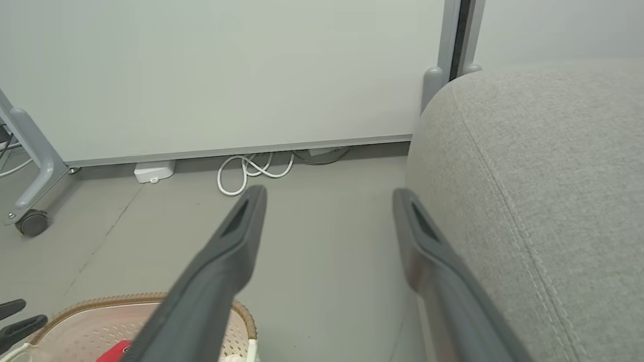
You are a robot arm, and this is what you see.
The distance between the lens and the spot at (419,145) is 40.7 cm.
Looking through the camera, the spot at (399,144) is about 86.0 cm away.
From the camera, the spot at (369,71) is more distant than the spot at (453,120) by 31.9 cm.
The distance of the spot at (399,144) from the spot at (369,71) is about 26.7 cm.
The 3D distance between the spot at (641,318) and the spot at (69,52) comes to 89.5 cm.
